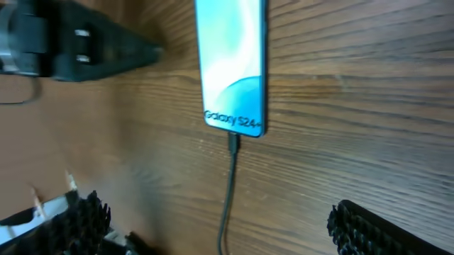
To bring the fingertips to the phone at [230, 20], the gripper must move 0.4cm to the right, 7.2cm up and 14.1cm forward.
